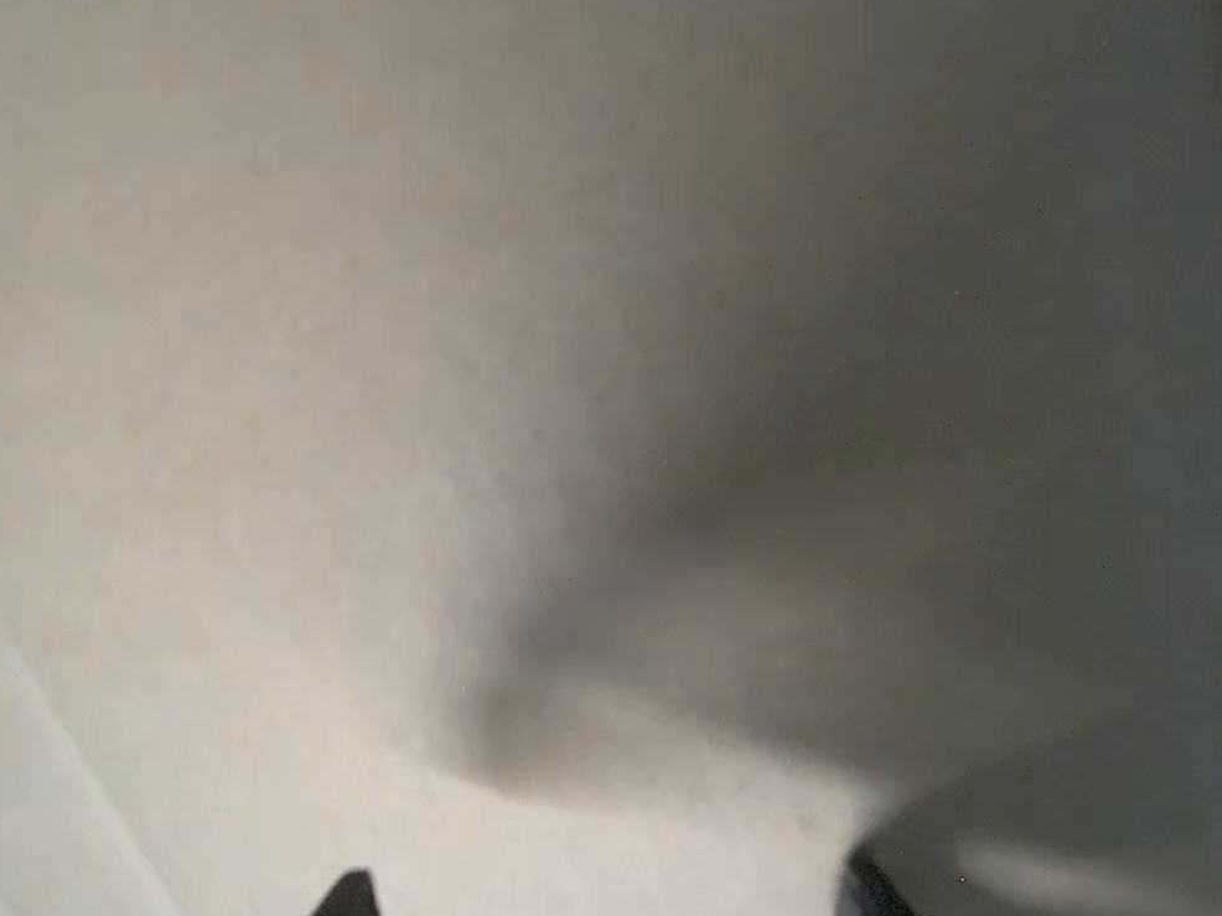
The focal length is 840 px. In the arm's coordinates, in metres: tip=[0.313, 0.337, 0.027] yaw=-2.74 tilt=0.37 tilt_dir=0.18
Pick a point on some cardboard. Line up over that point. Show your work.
Cardboard: pixel (290, 171)
Going straight down, the gripper lands at: (619, 838)
Error right in the picture: about -0.034 m
Error up in the picture: about 0.073 m
Picture right, in the arm's axes = (cos(yaw), sin(yaw)) = (cos(-2.74), sin(-2.74)) = (-0.920, -0.391)
Picture up, in the arm's axes = (-sin(yaw), cos(yaw)) = (0.391, -0.920)
Move = error right * picture right + error up * picture up = -0.034 * (-0.920, -0.391) + 0.073 * (0.391, -0.920) = (0.060, -0.054) m
New position = tip + move = (0.313, 0.337) + (0.060, -0.054) = (0.373, 0.283) m
Distance to move = sqrt(0.060^2 + (-0.054)^2) = 0.081 m
Lined up before the move (within 0.02 m)? 0.081 >= 0.02, so no
